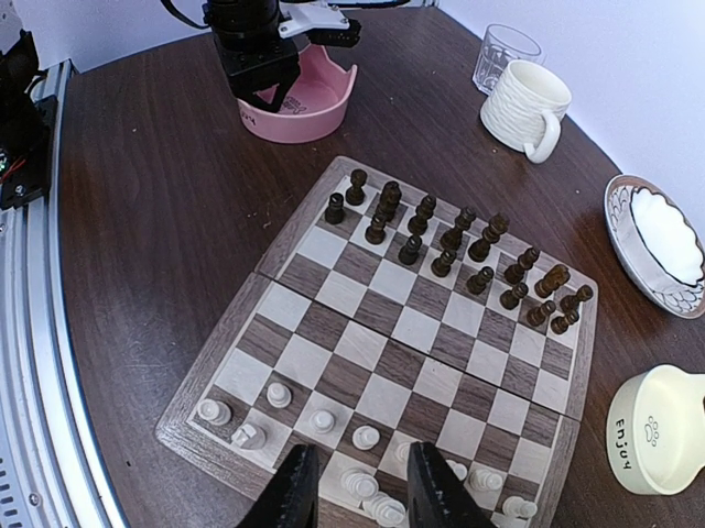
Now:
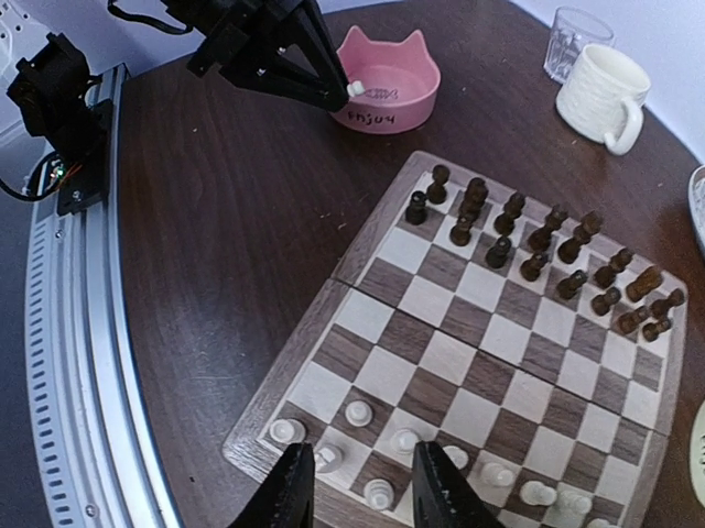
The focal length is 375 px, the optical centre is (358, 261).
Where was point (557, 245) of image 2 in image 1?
[469, 245]
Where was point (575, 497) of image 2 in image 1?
[486, 475]
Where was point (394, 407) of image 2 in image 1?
[312, 390]
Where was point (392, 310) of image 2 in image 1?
[310, 302]
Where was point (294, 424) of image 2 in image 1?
[220, 405]
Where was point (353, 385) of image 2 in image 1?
[273, 370]
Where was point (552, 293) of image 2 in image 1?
[462, 288]
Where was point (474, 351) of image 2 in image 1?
[385, 340]
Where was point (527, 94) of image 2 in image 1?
[452, 104]
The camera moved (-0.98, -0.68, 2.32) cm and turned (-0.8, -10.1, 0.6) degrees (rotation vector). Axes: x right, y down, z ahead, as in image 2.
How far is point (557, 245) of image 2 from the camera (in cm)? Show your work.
Same point in image 1: (469, 245)
Lens distortion: too large to triangulate
Estimated depth ~ 27.0 cm
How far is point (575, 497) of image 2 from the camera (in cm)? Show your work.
Same point in image 1: (486, 475)
Lens distortion: too large to triangulate
Estimated depth ~ 18.0 cm
